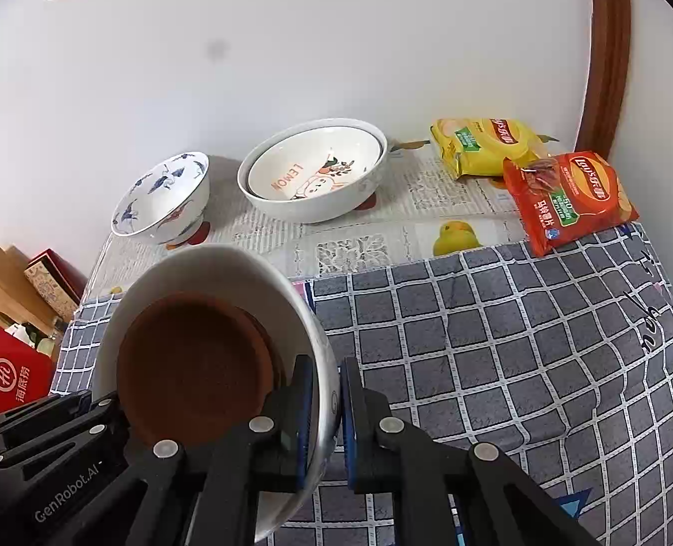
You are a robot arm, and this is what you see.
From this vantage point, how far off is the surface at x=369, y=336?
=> Somewhere near 11.2 inches.
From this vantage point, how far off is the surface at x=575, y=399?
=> Somewhere near 7.5 inches.
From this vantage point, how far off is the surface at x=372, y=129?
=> Somewhere near 15.2 inches.
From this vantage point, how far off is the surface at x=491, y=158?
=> Somewhere near 13.8 inches.
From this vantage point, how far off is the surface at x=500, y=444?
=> Somewhere near 7.5 inches.
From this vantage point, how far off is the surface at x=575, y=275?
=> Somewhere near 10.7 inches.
